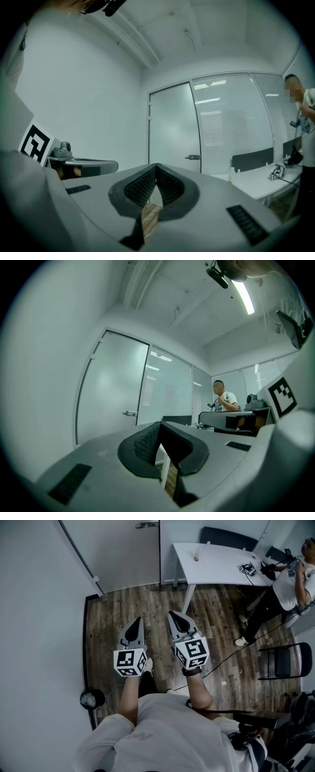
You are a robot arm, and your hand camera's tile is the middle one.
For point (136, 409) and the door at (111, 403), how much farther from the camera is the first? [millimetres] 162 millimeters
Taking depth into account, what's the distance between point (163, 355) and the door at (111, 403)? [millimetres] 1365 millimeters
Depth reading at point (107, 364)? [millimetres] 1012 millimeters
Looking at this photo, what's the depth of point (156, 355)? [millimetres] 1472 millimeters
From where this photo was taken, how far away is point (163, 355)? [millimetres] 1558 millimeters
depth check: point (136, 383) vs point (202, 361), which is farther Point (202, 361)
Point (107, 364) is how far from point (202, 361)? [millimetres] 2762 millimeters
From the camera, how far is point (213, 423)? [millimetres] 109 millimeters
